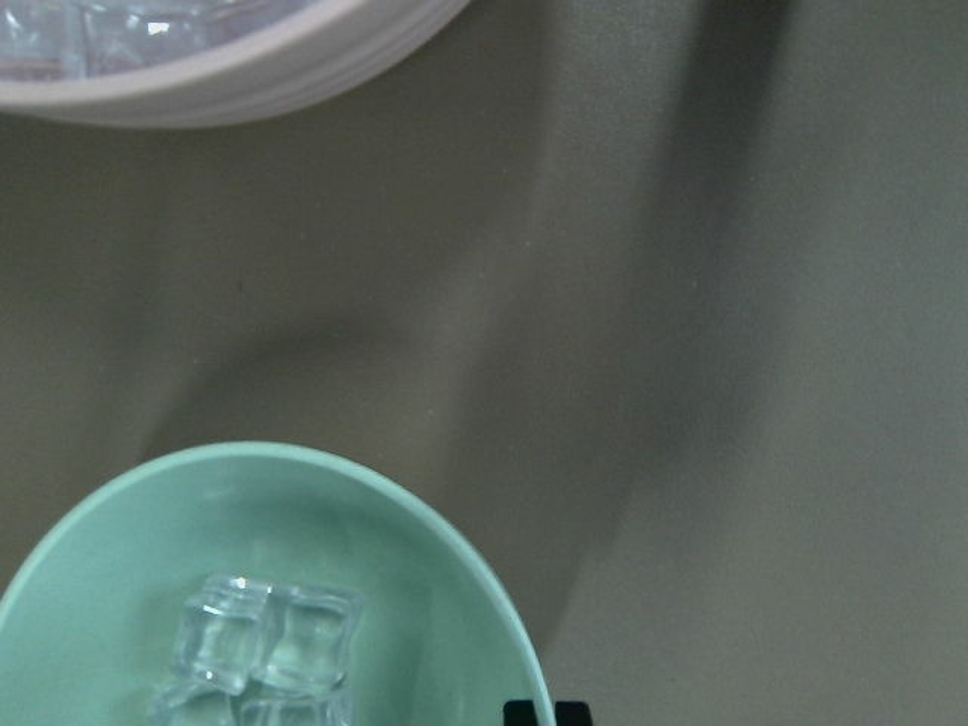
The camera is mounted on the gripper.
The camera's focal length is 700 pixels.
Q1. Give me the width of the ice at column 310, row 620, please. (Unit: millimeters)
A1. About 22 millimeters

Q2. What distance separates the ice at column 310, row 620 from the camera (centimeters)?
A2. About 18.5 centimeters

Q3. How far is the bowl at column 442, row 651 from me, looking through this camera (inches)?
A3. About 7.5 inches

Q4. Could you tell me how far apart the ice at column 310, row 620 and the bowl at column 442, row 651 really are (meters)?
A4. About 0.036 meters

